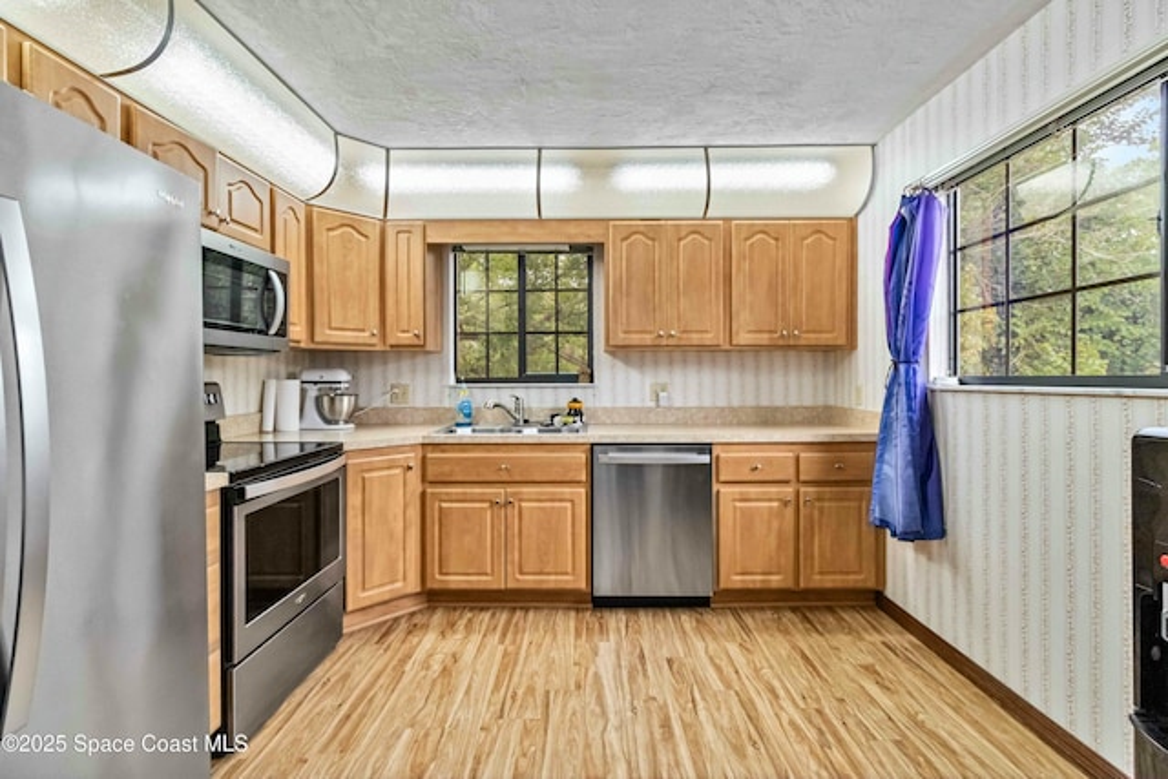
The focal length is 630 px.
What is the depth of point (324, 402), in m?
3.37
